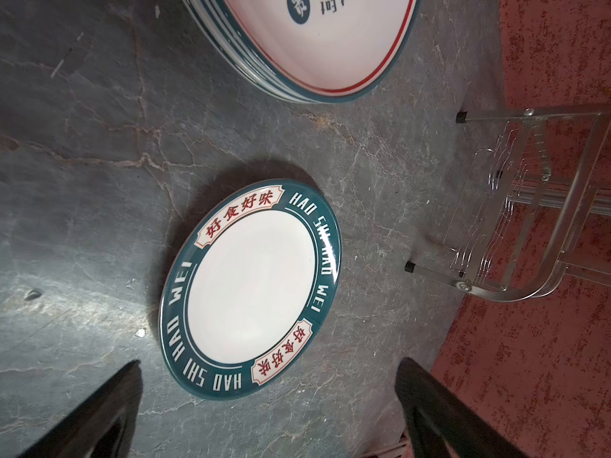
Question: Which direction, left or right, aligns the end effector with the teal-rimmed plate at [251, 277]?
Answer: left

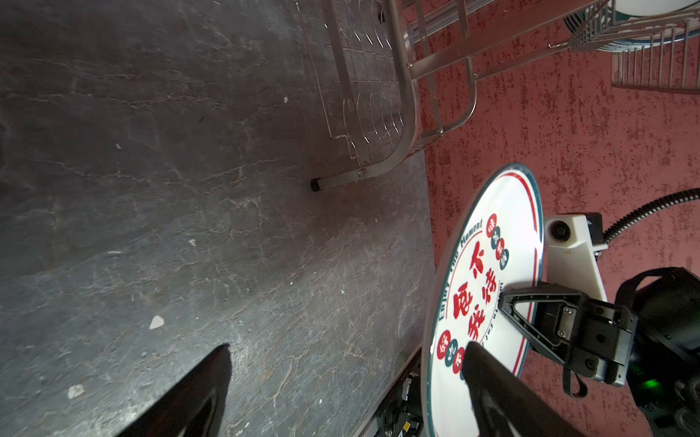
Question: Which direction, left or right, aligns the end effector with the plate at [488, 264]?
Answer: right

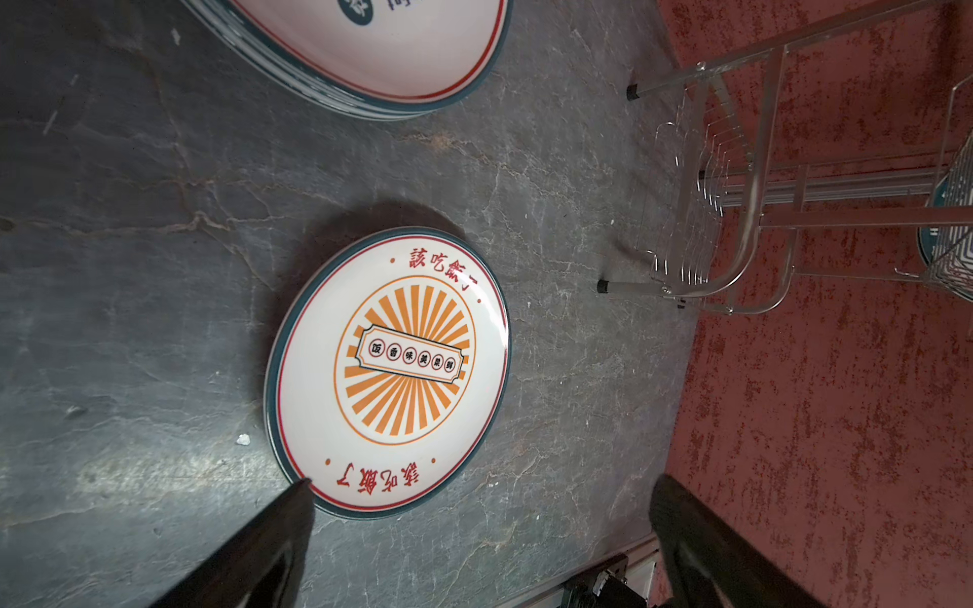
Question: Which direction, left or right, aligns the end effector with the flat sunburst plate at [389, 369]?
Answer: left

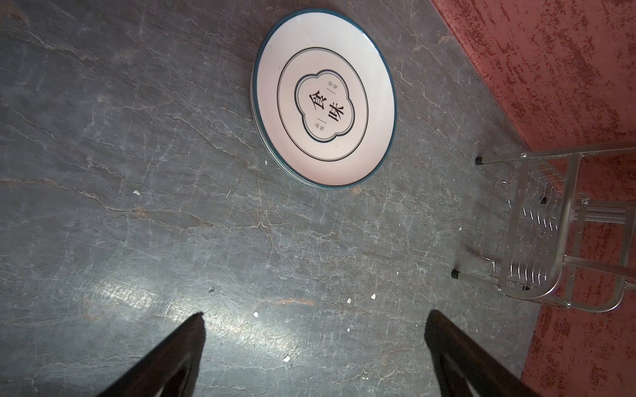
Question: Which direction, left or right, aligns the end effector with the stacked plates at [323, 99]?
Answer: right

